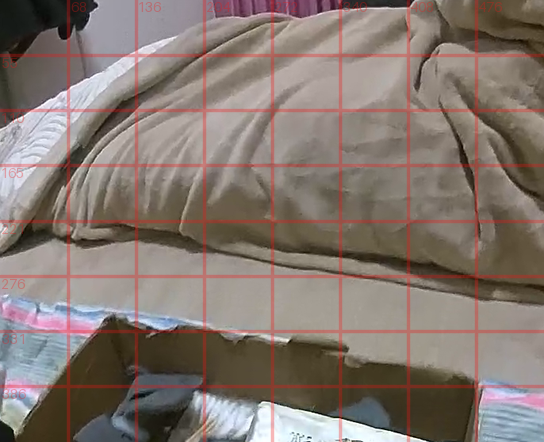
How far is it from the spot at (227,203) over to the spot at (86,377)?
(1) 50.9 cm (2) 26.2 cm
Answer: (2) 26.2 cm
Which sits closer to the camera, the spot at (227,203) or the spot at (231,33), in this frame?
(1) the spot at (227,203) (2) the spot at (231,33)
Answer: (1) the spot at (227,203)
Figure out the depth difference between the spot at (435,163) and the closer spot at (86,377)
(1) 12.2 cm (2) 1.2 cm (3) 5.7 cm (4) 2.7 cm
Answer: (1) 12.2 cm
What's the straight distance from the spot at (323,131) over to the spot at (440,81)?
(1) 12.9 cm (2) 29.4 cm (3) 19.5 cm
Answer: (1) 12.9 cm
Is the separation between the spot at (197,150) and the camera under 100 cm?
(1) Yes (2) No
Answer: (1) Yes
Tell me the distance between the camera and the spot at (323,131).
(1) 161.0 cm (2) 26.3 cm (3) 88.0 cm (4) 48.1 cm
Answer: (4) 48.1 cm
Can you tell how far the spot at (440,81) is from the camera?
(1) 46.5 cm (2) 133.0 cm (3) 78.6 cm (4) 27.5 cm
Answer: (1) 46.5 cm
